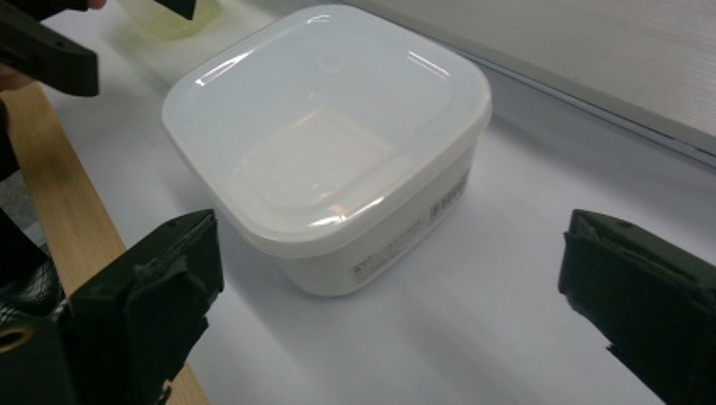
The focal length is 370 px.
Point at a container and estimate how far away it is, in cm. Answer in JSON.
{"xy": [328, 137], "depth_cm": 14.2}
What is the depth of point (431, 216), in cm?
16.5
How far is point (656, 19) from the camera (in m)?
0.222
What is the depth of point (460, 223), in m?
0.184
